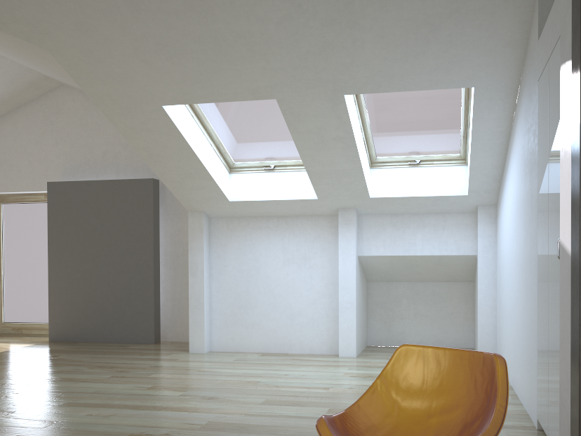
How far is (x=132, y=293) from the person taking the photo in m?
8.55

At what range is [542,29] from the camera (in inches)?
159

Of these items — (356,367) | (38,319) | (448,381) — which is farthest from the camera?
(38,319)

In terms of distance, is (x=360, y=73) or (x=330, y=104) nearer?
(x=360, y=73)

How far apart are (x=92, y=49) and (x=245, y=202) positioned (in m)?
2.69

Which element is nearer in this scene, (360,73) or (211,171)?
(360,73)

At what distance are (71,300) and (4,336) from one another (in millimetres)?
1570

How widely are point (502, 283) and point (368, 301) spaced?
7.52ft

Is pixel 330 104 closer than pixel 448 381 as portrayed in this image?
No

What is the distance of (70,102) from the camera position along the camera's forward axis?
30.6 ft

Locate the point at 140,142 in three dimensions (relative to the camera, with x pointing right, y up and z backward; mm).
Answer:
(-1468, 736, -6293)

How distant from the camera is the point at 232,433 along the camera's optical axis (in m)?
3.89

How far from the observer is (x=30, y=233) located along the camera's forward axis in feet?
31.5

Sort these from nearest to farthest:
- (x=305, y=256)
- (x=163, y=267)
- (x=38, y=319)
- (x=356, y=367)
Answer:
(x=356, y=367) → (x=305, y=256) → (x=163, y=267) → (x=38, y=319)

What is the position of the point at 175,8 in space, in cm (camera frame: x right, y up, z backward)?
(-81, 147, -459)

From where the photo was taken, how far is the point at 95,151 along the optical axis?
361 inches

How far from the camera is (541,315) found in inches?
147

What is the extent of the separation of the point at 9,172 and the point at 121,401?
5811 mm

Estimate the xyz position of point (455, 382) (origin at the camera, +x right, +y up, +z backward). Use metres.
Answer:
(0.70, -0.70, -2.57)

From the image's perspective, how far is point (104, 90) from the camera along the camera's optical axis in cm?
557

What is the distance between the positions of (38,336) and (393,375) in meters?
8.04

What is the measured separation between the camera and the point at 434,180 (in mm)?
6739

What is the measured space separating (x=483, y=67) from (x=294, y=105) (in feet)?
5.27
